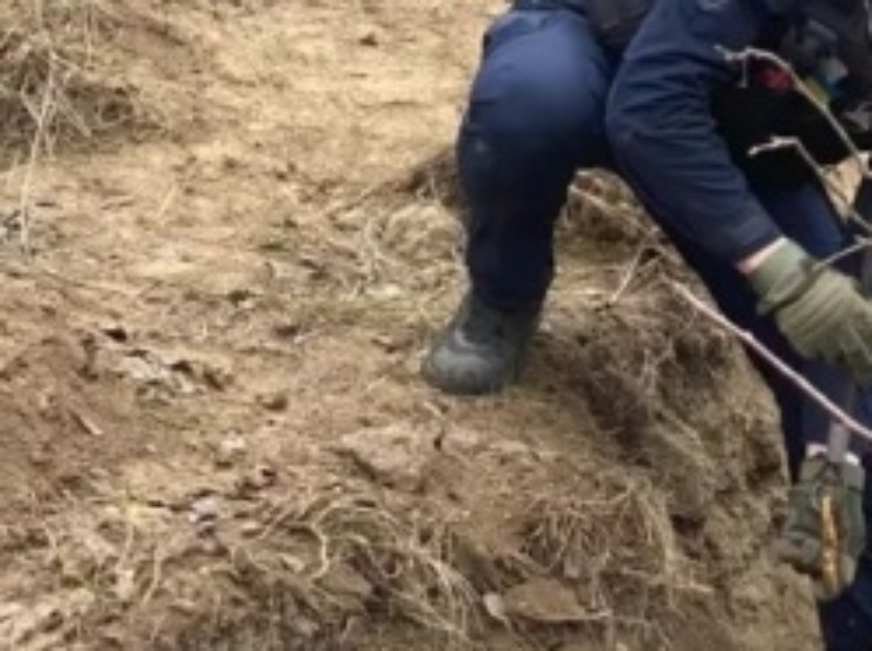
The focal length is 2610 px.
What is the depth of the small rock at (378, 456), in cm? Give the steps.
Endpoints: (336, 450), (432, 450)
Physical span: about 16.1 cm
Span in the image = 432 - 336 = 96 px
Depth = focal length * physical span / span in the image = 2610 * 16.1 / 96 = 437.7 cm
